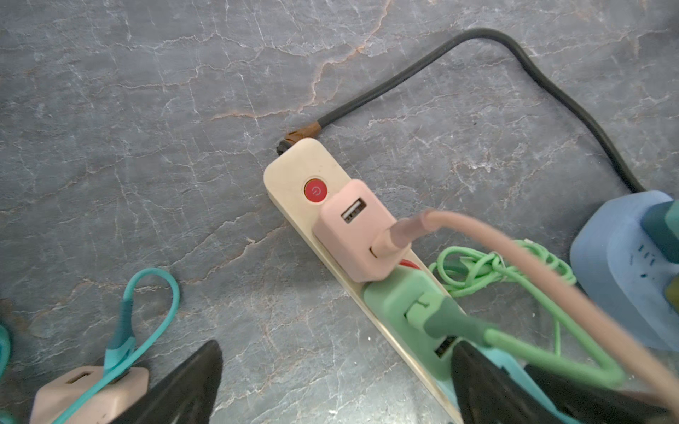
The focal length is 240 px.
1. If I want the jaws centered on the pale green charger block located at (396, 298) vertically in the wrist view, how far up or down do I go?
up: 15 millimeters
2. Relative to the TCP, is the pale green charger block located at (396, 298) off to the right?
yes
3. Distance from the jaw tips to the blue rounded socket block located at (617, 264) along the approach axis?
79 millimeters
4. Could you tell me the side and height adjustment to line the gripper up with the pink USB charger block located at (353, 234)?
right: 7 millimeters, then up: 35 millimeters
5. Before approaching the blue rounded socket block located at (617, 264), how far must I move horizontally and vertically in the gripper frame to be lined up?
right: 209 millimeters, then down: 22 millimeters
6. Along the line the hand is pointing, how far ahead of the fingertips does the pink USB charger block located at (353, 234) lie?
24 millimeters
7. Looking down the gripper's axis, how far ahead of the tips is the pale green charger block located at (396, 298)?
11 millimeters
